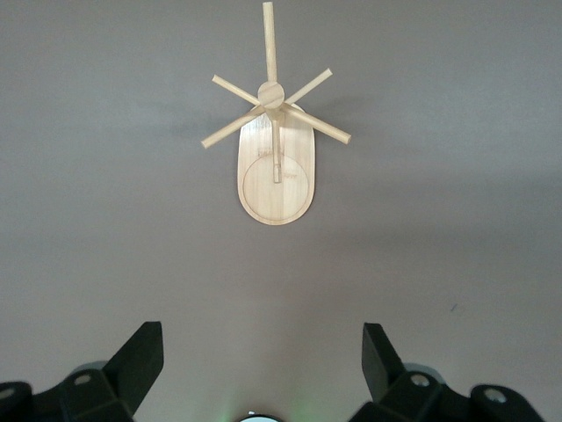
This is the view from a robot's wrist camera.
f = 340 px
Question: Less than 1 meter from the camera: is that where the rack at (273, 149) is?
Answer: yes

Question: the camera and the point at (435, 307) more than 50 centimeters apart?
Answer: yes

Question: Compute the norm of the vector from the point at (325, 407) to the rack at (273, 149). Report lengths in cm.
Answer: 54.6 centimeters

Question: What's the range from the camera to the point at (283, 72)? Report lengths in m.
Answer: 0.586 meters

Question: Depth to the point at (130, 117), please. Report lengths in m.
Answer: 0.599 meters

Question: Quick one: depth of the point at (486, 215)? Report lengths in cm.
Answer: 63.3 centimeters

